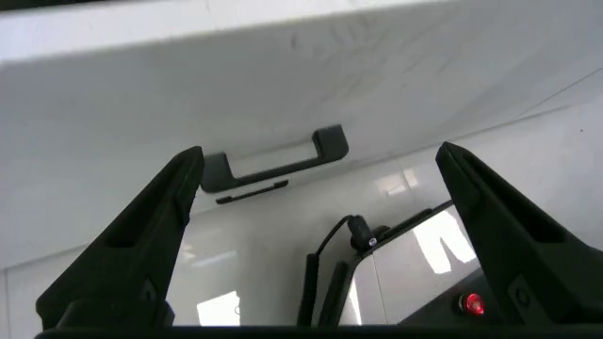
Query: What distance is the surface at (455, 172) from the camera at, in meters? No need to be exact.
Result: Depth: 0.11 m.
